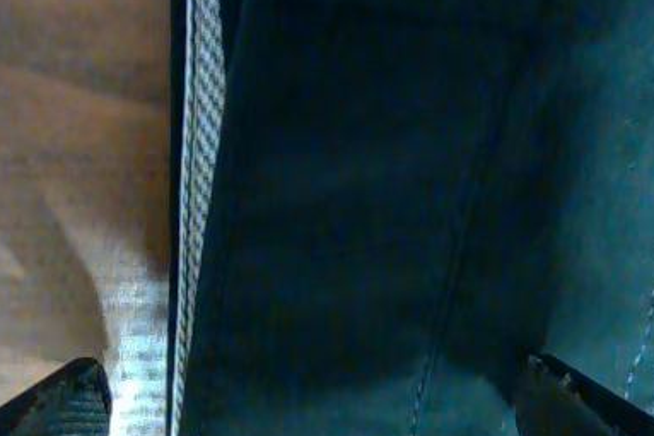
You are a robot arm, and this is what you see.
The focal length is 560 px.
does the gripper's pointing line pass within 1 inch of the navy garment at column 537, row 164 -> No.
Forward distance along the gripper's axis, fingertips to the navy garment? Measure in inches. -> About 0.6 inches.
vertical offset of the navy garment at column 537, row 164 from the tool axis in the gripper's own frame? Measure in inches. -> Up: 1.4 inches.
